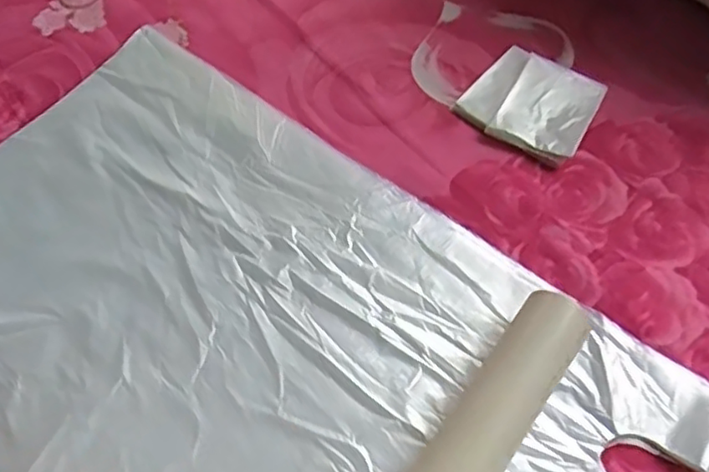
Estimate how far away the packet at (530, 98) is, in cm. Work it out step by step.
Edge pixels: (465, 90), (578, 147)
Physical size ≈ 9.6 cm
Apparent size = √((578 − 465)² + (147 − 90)²) = 127 px
Focal length ≈ 650 px
Distance from the camera = focal length × physical size / apparent size = 650 × 9.6 / 127 = 49.1 cm
